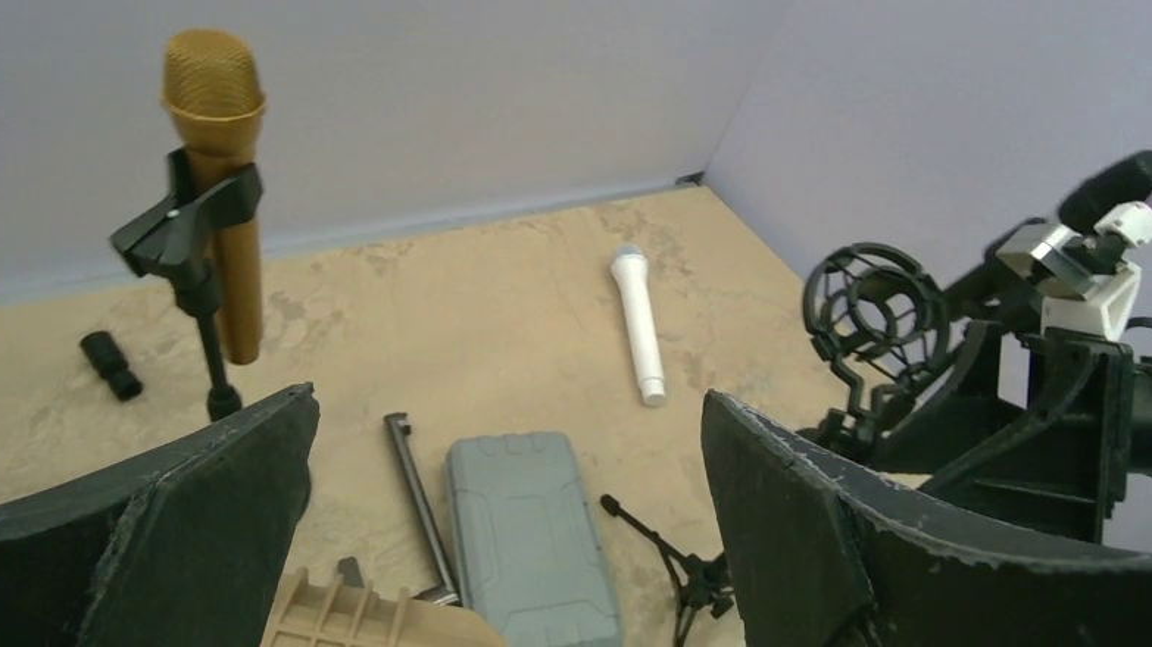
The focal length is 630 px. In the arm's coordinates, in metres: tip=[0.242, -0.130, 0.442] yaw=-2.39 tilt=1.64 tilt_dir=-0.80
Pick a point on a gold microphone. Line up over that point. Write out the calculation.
Gold microphone: at (234, 294)
Spot straight below the gripper: below the image
Offset right in the image ≈ -0.151 m
Offset up in the image ≈ 0.201 m
Image right, in the arm's axes = (cos(yaw), sin(yaw)) = (cos(-2.39), sin(-2.39)) = (-0.731, -0.683)
Image up, in the arm's axes = (-sin(yaw), cos(yaw)) = (0.683, -0.731)
Move = offset right × image right + offset up × image up = -0.151 × (-0.731, -0.683) + 0.201 × (0.683, -0.731) = (0.248, -0.044) m
Goal = tip + move = (0.242, -0.130) + (0.248, -0.044) = (0.490, -0.174) m
Distance to move = √(0.248² + (-0.044)²) = 0.252 m
Lined up before the move (within 0.02 m)? 0.252 ≥ 0.02, so no
